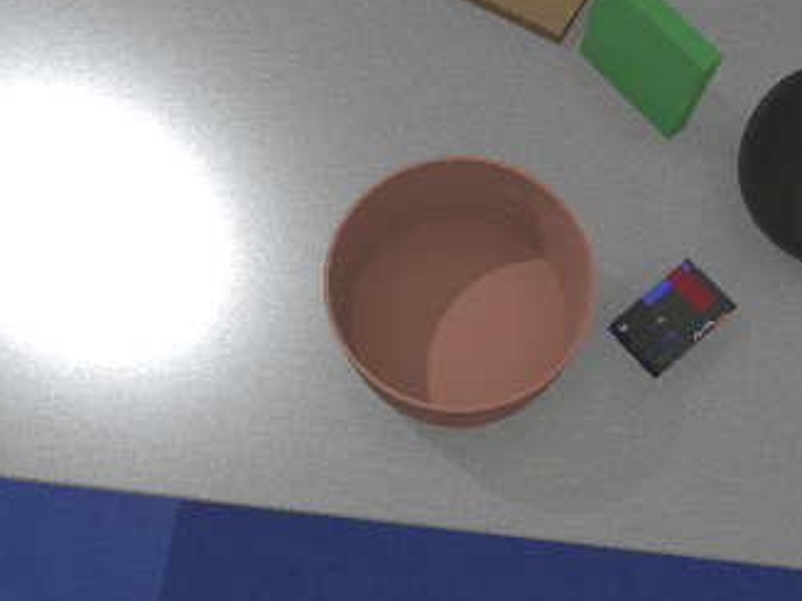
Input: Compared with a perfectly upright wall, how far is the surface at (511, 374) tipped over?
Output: 90°.
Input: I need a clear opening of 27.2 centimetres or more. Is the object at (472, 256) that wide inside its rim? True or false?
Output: False.
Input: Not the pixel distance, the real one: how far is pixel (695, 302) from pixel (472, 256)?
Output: 18.0 centimetres.
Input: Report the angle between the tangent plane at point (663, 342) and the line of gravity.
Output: 90°.
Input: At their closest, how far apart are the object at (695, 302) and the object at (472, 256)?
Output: 2.9 centimetres.
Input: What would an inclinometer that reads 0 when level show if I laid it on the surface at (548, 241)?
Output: 85°.
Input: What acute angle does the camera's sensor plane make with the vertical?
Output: 71°.
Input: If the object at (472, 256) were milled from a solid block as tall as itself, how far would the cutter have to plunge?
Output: 8.9 centimetres.
